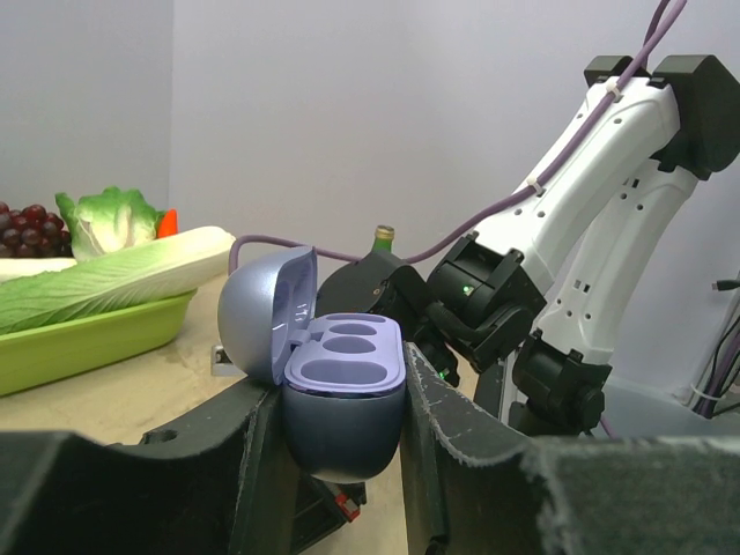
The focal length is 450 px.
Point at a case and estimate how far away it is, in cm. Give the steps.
Position in the image: (338, 364)
Edge pixels: (260, 259), (390, 460)
Size in the image = sqrt((390 - 260)^2 + (460 - 259)^2) = 239 px
Real size ≈ 5.5 cm
Depth = focal length * real size / size in the image = 450 * 5.5 / 239 = 10.4 cm
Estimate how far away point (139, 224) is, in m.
0.62
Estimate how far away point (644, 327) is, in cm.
70.2
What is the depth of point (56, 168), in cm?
69.4
